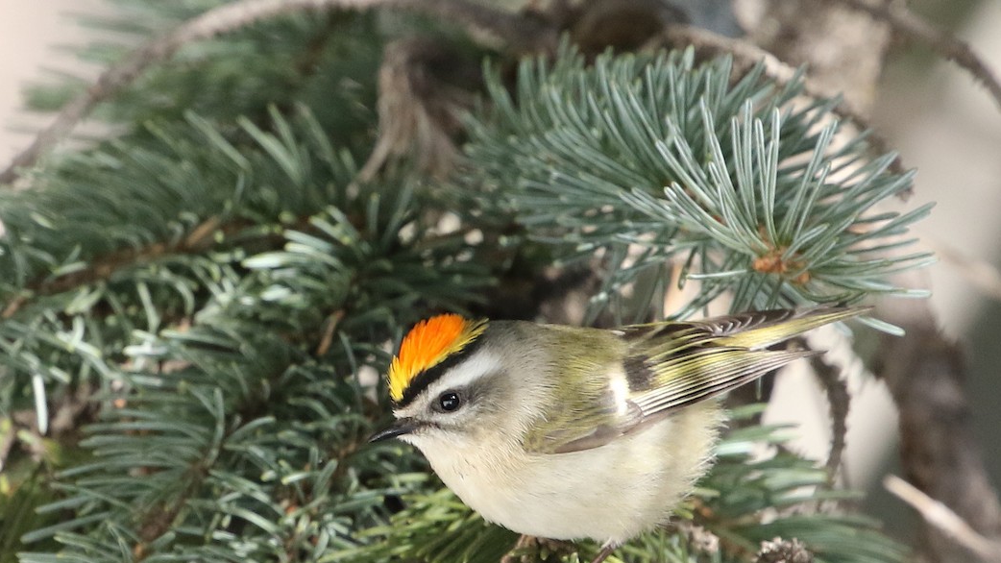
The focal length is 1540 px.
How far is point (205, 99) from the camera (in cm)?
32.1
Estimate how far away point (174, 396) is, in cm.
24.8
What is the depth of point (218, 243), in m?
0.266
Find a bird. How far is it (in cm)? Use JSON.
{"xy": [580, 416], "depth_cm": 27.1}
